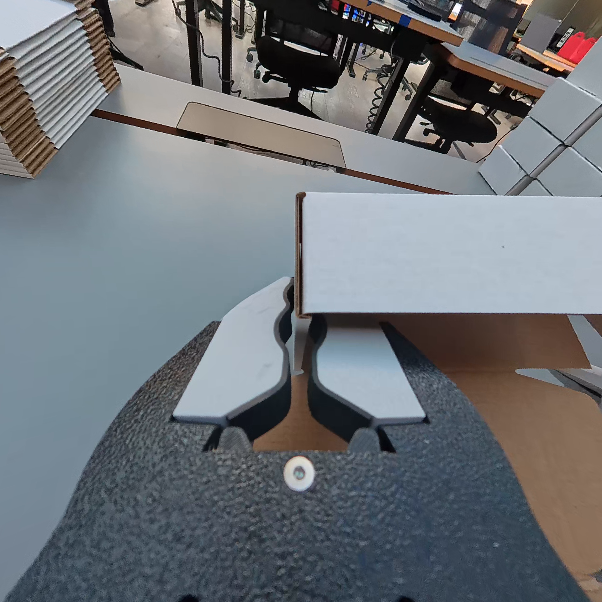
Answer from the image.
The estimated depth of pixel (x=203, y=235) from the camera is 25.7 cm.
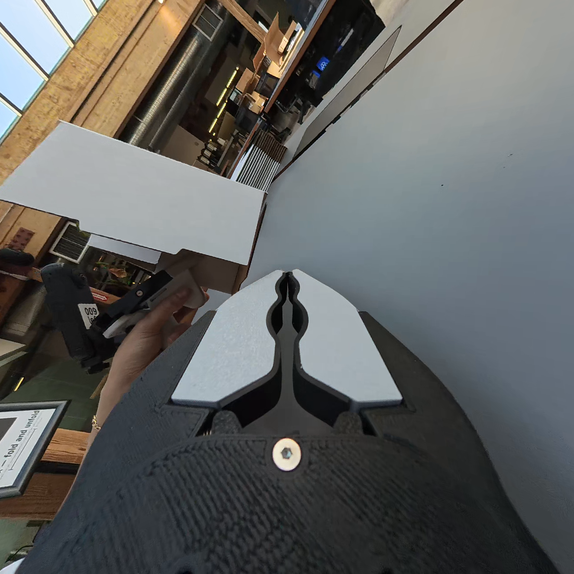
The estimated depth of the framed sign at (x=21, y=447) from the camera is 53.6 cm.
